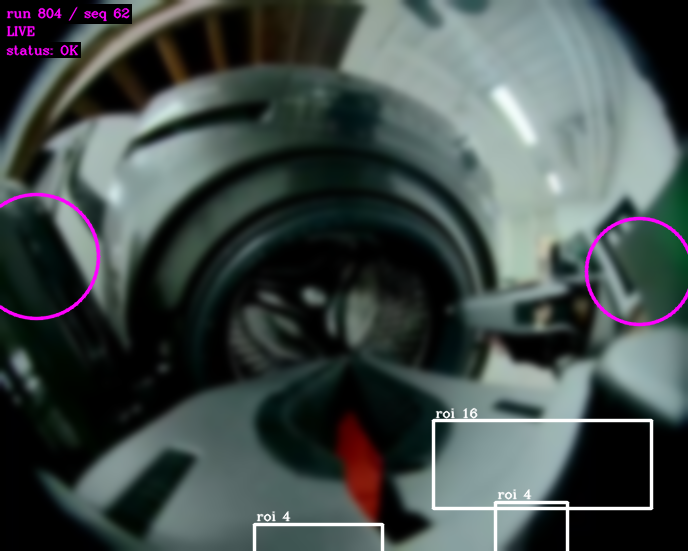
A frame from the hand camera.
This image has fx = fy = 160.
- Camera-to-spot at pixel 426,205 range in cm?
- 14.7 centimetres
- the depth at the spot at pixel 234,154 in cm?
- 9.0 centimetres
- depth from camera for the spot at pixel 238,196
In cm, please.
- 11.1 centimetres
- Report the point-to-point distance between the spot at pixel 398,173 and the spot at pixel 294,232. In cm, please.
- 11.4 centimetres
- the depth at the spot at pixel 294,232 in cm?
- 12.4 centimetres
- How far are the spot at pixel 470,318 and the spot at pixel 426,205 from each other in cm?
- 11.5 centimetres
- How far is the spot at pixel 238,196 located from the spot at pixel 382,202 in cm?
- 12.4 centimetres
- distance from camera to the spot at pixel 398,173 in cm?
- 13.8 centimetres
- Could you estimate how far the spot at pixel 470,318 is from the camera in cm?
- 11.0 centimetres
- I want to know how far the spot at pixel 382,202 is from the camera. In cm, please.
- 13.6 centimetres
